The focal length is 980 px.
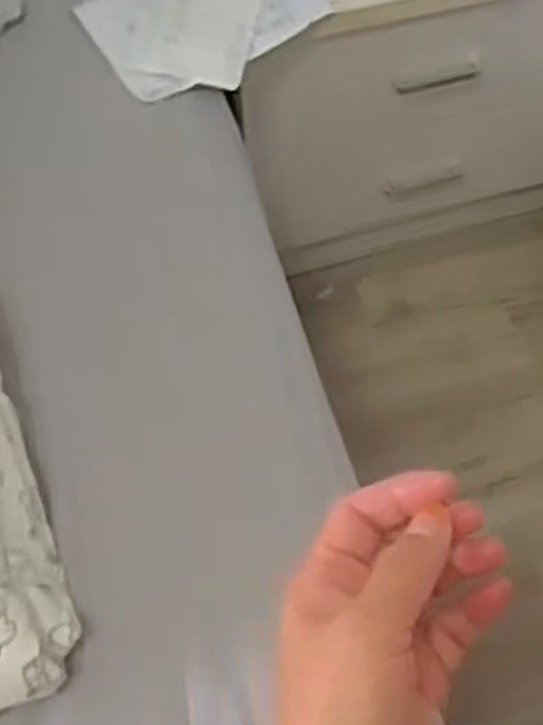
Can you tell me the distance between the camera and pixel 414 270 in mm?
1356

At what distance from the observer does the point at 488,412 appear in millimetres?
1276

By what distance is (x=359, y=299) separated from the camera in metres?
1.360

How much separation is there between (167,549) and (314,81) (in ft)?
1.725

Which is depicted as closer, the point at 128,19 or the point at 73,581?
the point at 73,581

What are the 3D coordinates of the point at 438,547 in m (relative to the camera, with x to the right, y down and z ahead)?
(0.059, 0.065, 0.347)

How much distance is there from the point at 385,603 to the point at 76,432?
42.5 cm

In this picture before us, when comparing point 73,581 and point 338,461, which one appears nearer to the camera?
point 73,581

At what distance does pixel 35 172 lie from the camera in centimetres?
85.4

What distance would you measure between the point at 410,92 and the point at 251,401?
0.489 metres

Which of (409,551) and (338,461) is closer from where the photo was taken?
(409,551)

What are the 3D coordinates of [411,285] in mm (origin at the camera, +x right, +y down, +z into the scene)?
(196, -107, 1351)

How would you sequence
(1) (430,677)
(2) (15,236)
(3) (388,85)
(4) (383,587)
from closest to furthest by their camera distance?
(4) (383,587) < (1) (430,677) < (2) (15,236) < (3) (388,85)

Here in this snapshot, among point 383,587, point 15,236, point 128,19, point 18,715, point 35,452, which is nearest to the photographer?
point 383,587

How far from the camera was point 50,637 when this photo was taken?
603 millimetres

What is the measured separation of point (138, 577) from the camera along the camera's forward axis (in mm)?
664

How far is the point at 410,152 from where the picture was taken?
3.775ft

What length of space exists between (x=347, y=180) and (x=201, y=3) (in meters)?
0.299

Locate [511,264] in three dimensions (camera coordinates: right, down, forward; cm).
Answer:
(33.6, -13.7, 134.7)

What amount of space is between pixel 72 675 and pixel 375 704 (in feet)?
1.183

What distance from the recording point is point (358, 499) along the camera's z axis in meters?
0.375

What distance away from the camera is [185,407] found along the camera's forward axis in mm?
737

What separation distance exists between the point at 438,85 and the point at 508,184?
0.244 metres
